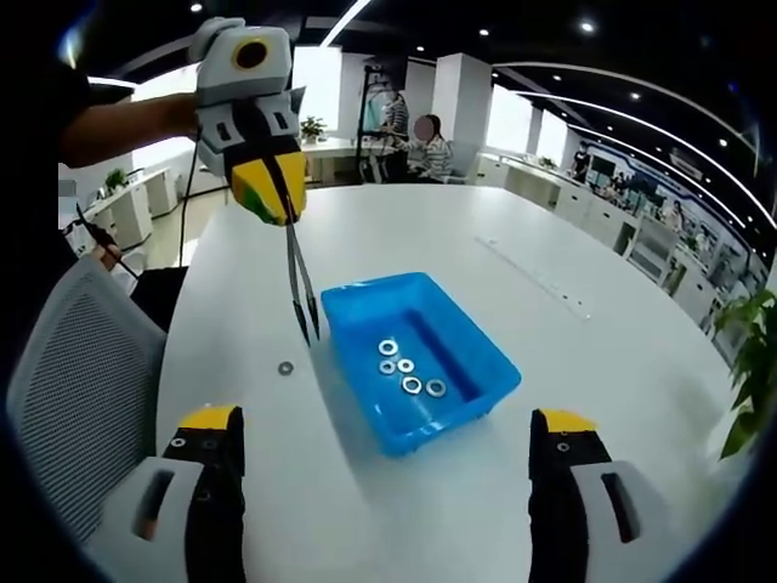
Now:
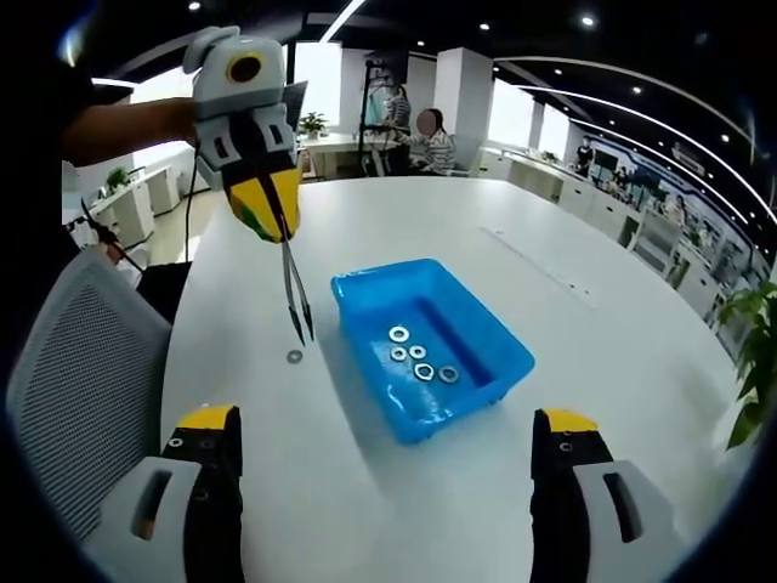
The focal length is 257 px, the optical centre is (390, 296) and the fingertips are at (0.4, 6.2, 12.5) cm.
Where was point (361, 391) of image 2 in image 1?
[349, 404]
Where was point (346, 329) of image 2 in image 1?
[336, 342]
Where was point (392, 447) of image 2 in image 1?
[379, 459]
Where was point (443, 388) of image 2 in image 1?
[431, 401]
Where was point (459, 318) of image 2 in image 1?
[448, 332]
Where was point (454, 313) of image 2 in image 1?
[443, 327]
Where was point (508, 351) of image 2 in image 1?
[495, 366]
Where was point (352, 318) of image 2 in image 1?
[342, 332]
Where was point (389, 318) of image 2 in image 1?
[378, 331]
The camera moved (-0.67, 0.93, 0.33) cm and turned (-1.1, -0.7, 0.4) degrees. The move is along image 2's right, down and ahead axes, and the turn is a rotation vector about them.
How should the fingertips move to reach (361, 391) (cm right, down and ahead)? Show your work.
Match in image 1: (349, 404)
Lens distortion: small
Corrected for the turn = (349, 404) rotated by (1.1, 0.7, -0.4) degrees = (353, 398)
Shift in x = 353 - 361 = -8 px, too small to triangulate
Depth: about 21.0 cm
Right of the camera: about -2.6 cm
Down from the camera: about 8.2 cm
From the fingertips = (right, down, depth) - fingertips = (-2.6, 8.2, 21.0) - (0.4, 6.2, 12.5) = (-3.0, 2.0, 8.5) cm
Would the fingertips close on that exact spot? no
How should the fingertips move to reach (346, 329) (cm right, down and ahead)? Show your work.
Match in image 1: (336, 342)
Lens distortion: small
Corrected for the turn = (336, 342) rotated by (1.1, 0.7, -0.4) degrees = (340, 337)
Shift in y = 337 - 329 = 8 px, too small to triangulate
Depth: about 25.2 cm
Right of the camera = (x - centre x) * depth / focal length = (346 - 390) * 25.2 / 257 = -4.3 cm
Down from the camera = (y - centre y) * depth / focal length = (329 - 296) * 25.2 / 257 = 3.2 cm
From the fingertips = (right, down, depth) - fingertips = (-4.3, 3.2, 25.2) - (0.4, 6.2, 12.5) = (-4.7, -3.0, 12.7) cm
Would the fingertips close on that exact spot? no
